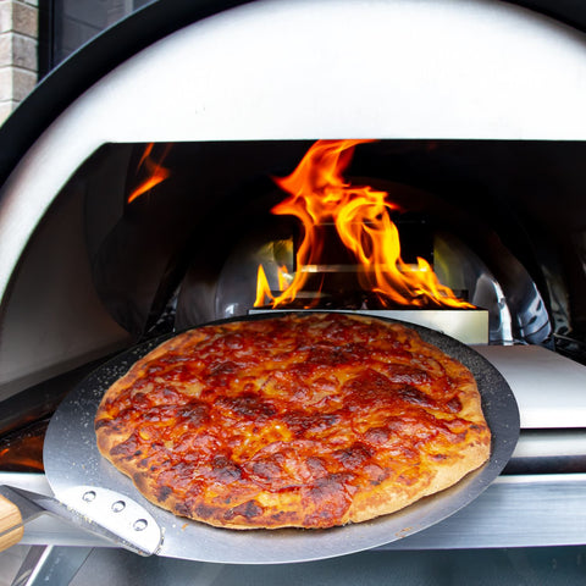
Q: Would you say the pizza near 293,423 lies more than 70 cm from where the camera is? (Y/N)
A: N
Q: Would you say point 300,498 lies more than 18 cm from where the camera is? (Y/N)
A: Y
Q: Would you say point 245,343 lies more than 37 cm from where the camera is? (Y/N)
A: Y
